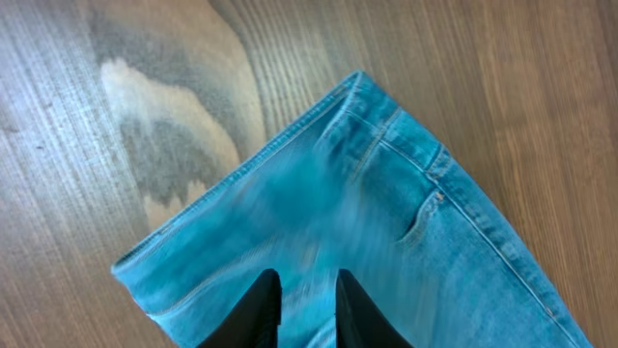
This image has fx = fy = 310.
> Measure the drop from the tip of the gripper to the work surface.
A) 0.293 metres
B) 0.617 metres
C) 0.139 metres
C
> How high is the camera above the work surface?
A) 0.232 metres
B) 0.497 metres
A
